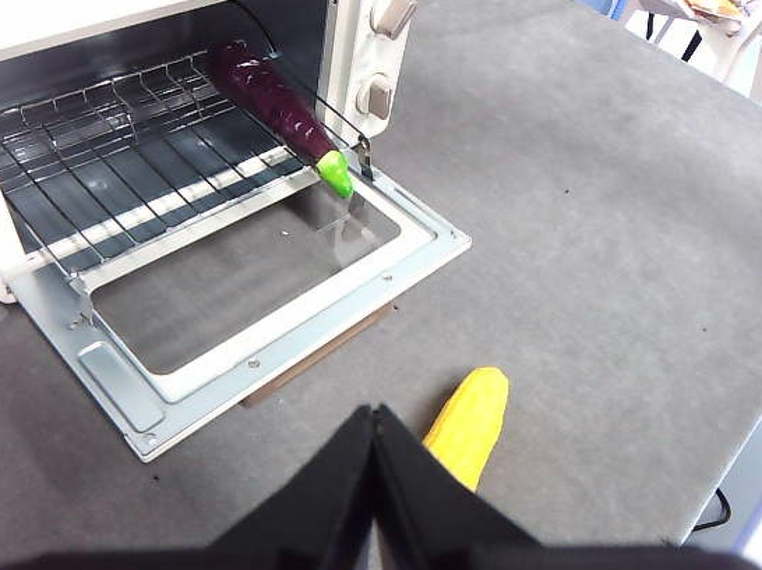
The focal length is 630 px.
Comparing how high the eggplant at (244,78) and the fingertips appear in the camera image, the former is higher.
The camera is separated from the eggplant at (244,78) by 489 millimeters.
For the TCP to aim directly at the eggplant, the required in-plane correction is 99 millimeters left and 59 millimeters up.
